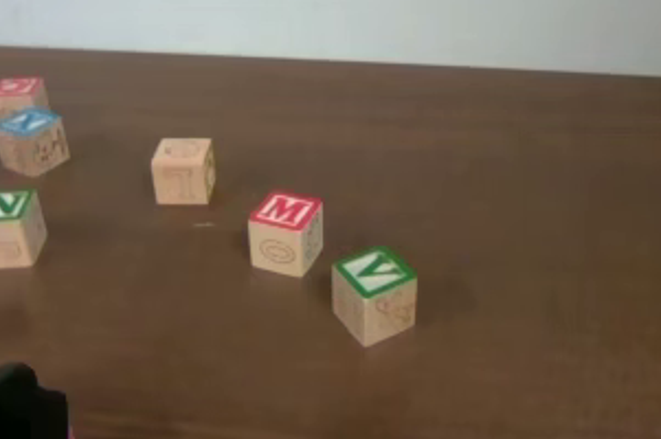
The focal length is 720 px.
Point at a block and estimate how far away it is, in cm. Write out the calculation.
Pixel: (284, 222)
Endpoints: (285, 194), (285, 273)
Span in the image = 273 − 194 = 79 px
Real span ≈ 4.2 cm
Distance from the camera = focal length × real span / span in the image = 720 × 4.2 / 79 = 38.3 cm
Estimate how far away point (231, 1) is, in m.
0.61
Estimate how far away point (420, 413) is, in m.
0.30
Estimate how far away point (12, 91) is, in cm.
49.2
